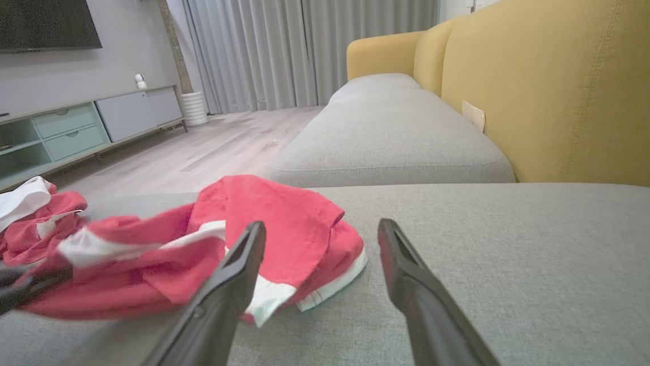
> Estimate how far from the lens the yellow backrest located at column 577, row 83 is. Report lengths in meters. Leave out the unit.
0.46
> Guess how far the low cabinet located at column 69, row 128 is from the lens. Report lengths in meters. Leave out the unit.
1.84
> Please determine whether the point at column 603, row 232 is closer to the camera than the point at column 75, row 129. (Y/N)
Y
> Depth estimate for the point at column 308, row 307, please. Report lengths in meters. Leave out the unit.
0.21
